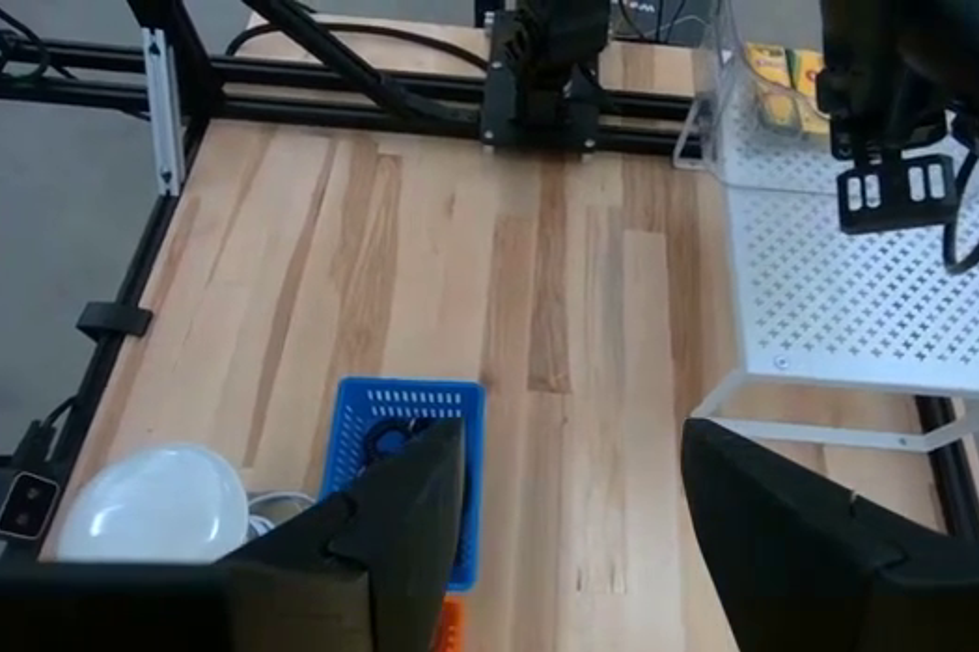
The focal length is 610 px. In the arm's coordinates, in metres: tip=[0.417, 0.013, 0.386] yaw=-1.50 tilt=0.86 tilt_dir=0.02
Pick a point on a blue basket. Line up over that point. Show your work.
Blue basket: at (377, 399)
Spot straight below the gripper: (500, 614)
Offset right in the image ≈ -0.104 m
Offset up in the image ≈ 0.158 m
Image right, in the arm's axes = (cos(yaw), sin(yaw)) = (cos(-1.50), sin(-1.50)) = (0.071, -0.997)
Image up, in the arm's axes = (-sin(yaw), cos(yaw)) = (0.997, 0.071)
Move = offset right × image right + offset up × image up = -0.104 × (0.071, -0.997) + 0.158 × (0.997, 0.071) = (0.150, 0.115) m
Target = tip + move = (0.417, 0.013) + (0.150, 0.115) = (0.567, 0.128) m
Distance to move = √(0.150² + 0.115²) = 0.189 m
Lined up before the move (within 0.02 m)? 0.189 ≥ 0.02, so no
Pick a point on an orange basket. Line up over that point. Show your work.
Orange basket: at (448, 641)
Spot straight below the gripper: (500, 614)
Offset right in the image ≈ -0.036 m
Offset up in the image ≈ -0.021 m
Image right, in the arm's axes = (cos(yaw), sin(yaw)) = (cos(-1.50), sin(-1.50)) = (0.071, -0.997)
Image up, in the arm's axes = (-sin(yaw), cos(yaw)) = (0.997, 0.071)
Move = offset right × image right + offset up × image up = -0.036 × (0.071, -0.997) + (-0.021) × (0.997, 0.071) = (-0.023, 0.034) m
Target = tip + move = (0.417, 0.013) + (-0.023, 0.034) = (0.394, 0.047) m
Distance to move = √((-0.023)² + 0.034²) = 0.041 m
Lined up before the move (within 0.02 m)? 0.041 ≥ 0.02, so no
